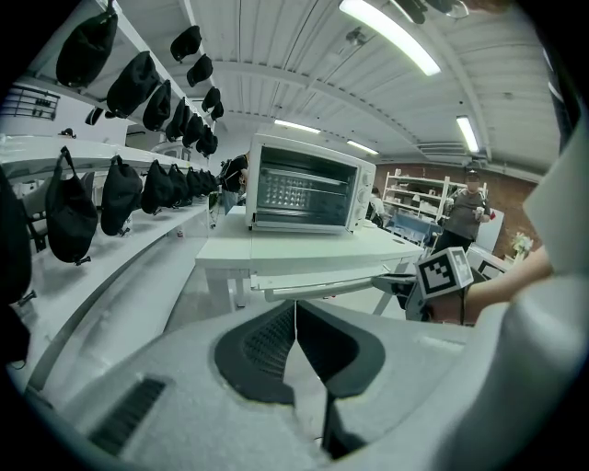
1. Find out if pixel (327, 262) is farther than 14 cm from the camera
Yes.
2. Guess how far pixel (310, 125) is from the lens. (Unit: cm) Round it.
About 358 cm.
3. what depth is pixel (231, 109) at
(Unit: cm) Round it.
About 282 cm.
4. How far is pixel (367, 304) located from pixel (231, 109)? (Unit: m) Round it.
About 4.94 m.
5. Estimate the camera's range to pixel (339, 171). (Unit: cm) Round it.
About 45 cm.
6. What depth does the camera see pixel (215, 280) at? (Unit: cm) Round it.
About 29 cm.
